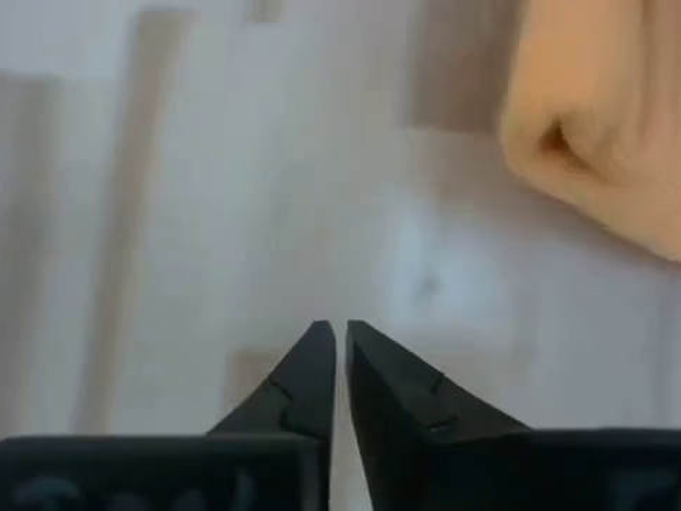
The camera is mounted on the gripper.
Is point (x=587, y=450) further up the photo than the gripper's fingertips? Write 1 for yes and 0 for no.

0

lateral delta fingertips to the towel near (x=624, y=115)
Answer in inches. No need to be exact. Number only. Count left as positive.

-3

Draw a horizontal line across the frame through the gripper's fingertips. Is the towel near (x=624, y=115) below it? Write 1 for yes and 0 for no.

0

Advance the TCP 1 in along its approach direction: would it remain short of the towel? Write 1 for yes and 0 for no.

1

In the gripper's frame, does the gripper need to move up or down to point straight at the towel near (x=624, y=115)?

up

